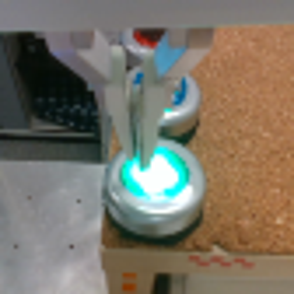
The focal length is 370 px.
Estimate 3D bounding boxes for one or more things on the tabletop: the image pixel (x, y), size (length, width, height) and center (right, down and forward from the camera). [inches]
silver round push button: [155, 201]; [2.6, 2.3, 1.5]; [0.2, 1.3, 9.9] in

